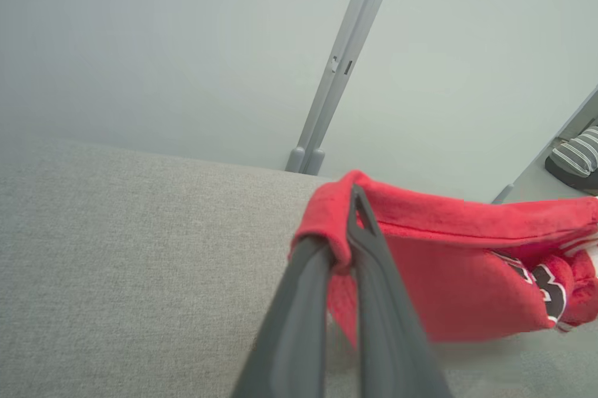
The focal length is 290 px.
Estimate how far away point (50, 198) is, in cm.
25.7
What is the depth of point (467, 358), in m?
0.289
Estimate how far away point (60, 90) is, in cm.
50.7
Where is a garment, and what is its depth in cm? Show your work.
Location: (597, 149)
Opposite edges: (588, 174), (591, 127)
Apparent size = √((591 - 588)² + (174 - 127)²) = 47 px
Physical size ≈ 36.9 cm
Depth = focal length · physical size / apparent size = 290 · 36.9 / 47 = 227.7 cm
